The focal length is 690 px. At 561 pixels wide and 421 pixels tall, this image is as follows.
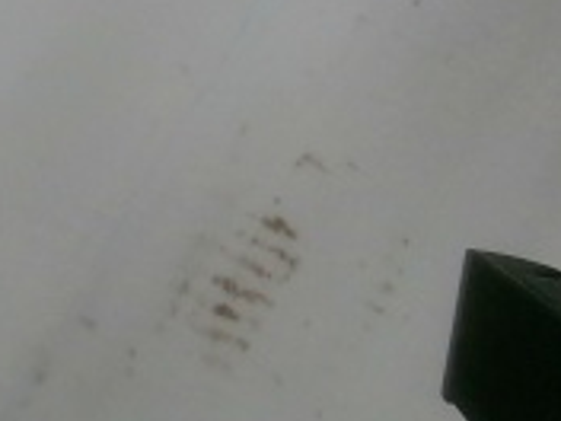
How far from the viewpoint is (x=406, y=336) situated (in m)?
0.316

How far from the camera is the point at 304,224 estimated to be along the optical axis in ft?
1.046

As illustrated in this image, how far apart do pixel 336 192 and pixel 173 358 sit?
0.341 feet

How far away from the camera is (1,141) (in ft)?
0.995

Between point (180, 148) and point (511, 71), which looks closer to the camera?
point (180, 148)

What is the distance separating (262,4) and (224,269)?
0.127 m

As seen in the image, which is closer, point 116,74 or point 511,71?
point 116,74

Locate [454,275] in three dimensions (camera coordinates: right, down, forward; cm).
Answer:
(7.4, 2.9, 32.5)

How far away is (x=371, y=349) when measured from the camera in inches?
12.29

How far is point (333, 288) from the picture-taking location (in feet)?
1.033

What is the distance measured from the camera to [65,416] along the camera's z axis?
28.2 cm

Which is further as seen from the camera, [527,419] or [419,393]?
[419,393]

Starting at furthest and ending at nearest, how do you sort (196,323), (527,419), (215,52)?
1. (215,52)
2. (196,323)
3. (527,419)

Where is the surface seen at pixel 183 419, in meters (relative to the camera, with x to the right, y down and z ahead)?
(-0.042, 0.090, 0.291)

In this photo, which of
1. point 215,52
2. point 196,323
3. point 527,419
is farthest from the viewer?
point 215,52

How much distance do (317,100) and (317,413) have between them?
141 mm

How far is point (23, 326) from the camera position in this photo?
0.287 m

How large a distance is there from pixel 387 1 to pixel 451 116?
0.062 meters

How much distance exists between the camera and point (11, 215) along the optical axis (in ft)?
0.973

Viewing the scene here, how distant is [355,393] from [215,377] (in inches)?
2.39

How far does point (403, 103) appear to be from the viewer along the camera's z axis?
339 millimetres

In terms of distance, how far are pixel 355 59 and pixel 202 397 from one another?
17.0 cm

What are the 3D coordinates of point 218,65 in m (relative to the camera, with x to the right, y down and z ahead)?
(-0.030, -0.067, 0.329)
